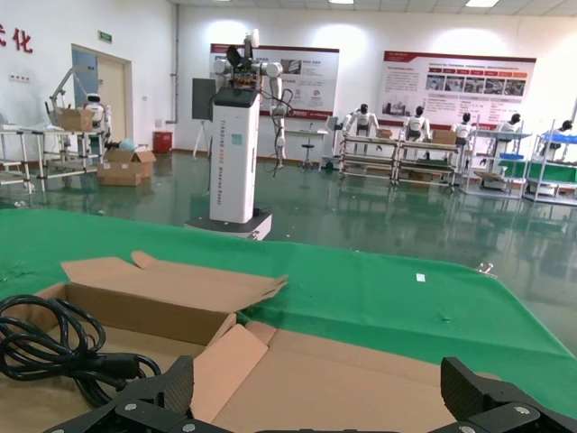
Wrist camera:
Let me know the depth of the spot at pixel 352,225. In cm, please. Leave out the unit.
377.3
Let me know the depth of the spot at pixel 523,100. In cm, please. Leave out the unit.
599.4
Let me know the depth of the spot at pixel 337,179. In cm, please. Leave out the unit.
597.1
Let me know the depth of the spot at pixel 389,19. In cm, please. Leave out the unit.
610.6
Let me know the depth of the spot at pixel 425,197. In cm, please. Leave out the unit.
526.0
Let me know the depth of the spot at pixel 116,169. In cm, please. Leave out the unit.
477.7
